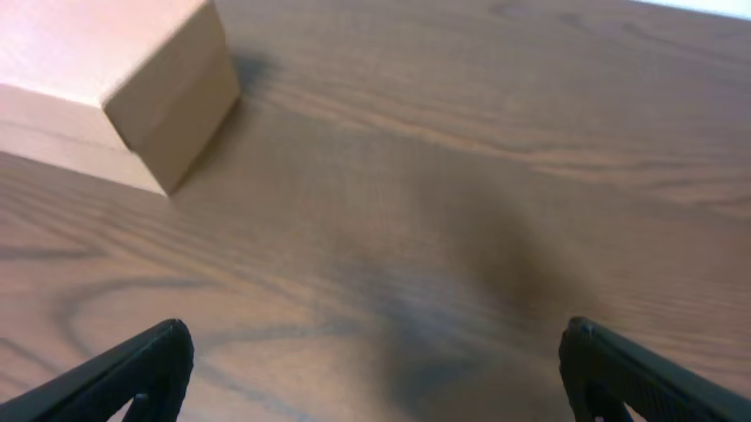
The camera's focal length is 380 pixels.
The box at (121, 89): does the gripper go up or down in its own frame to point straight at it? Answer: It's up in the gripper's frame.
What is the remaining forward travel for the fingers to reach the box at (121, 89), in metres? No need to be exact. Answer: Approx. 0.17 metres.
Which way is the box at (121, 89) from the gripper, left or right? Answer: Going by the photo, left.
